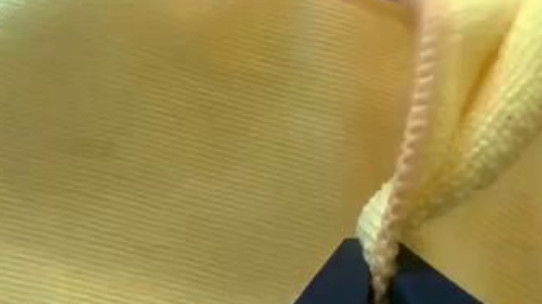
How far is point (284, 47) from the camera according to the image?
0.18 meters

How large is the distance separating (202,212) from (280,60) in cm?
5.8

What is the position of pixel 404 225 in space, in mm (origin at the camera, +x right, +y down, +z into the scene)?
(26, 14, 100)

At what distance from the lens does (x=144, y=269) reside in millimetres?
172

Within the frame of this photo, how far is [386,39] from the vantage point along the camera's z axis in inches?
7.35

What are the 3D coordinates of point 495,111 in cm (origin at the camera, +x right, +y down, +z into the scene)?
(4.6, -0.8, 10.4)

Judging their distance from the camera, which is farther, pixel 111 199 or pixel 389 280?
pixel 111 199

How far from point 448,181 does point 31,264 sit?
13.1 centimetres

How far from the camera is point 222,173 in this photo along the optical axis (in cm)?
17.8

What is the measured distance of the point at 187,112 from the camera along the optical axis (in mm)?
181

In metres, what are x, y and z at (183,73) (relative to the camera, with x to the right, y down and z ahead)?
(-0.029, -0.026, 0.182)

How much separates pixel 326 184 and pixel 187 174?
4.6cm

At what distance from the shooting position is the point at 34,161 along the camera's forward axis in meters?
0.18

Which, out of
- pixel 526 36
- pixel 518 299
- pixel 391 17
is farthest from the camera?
pixel 391 17

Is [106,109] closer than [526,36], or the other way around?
[526,36]

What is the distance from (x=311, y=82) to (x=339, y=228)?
0.05 meters

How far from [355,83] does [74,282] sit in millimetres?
112

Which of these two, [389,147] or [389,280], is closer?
[389,280]

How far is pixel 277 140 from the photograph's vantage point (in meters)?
0.18

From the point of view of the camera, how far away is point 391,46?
0.19 m

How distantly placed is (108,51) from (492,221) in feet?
0.46

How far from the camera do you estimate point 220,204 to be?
0.18 metres

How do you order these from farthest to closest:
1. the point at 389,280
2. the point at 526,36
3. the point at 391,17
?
1. the point at 391,17
2. the point at 526,36
3. the point at 389,280
